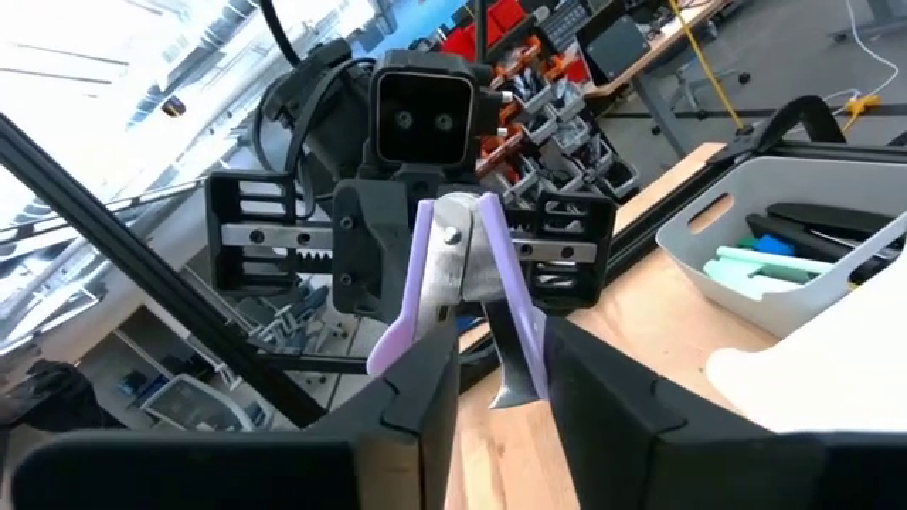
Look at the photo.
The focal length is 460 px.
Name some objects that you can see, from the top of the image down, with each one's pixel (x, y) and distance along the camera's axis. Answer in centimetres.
- red plastic bin: [577, 71]; 213.3 cm
- office chair: [690, 77]; 344.9 cm
- gray plastic bin: [543, 97]; 207.7 cm
- gray plastic bin: [570, 109]; 207.4 cm
- gray plastic bin: [547, 128]; 210.8 cm
- gray plastic bin: [570, 136]; 214.8 cm
- gray plastic bin: [757, 183]; 46.7 cm
- blue object: [767, 244]; 43.5 cm
- office chair: [186, 403]; 303.5 cm
- wooden desk: [513, 458]; 49.0 cm

